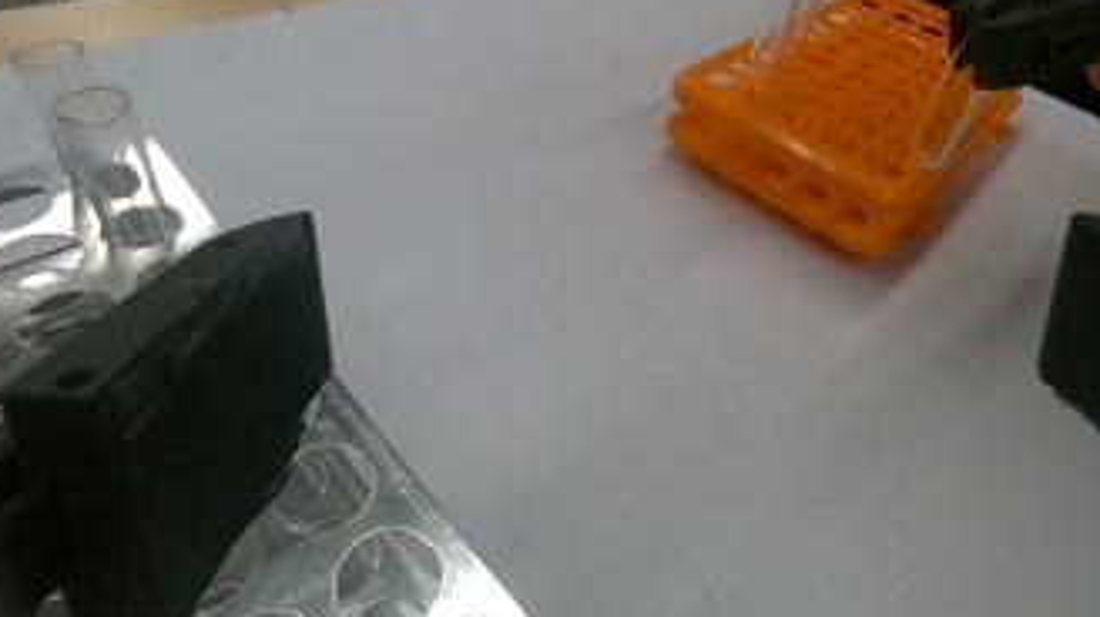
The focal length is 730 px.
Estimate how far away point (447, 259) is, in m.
0.30
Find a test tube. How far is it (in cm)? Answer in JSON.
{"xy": [102, 129], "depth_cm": 15.7}
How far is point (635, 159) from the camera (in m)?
0.38
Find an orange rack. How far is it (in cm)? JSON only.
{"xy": [803, 132], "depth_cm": 32.9}
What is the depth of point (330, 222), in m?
0.30
